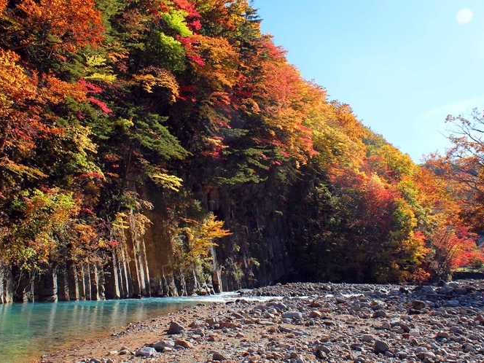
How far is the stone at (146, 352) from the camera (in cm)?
580.9
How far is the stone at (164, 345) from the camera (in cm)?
615.6
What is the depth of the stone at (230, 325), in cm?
779.5
